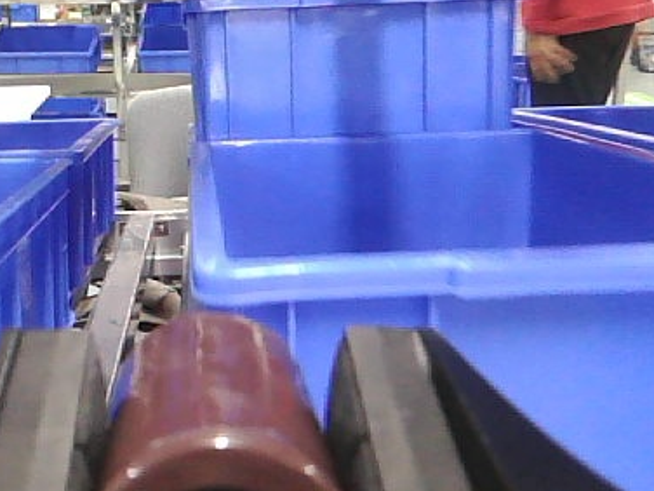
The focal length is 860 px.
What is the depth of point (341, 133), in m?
0.832
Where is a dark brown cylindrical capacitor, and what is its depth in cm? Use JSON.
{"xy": [218, 444], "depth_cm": 9.0}
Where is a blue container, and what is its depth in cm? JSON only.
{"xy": [367, 61], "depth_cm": 81.9}
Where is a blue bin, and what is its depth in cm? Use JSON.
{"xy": [595, 275], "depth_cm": 39.0}
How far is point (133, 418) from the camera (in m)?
0.097
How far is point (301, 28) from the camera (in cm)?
81.6
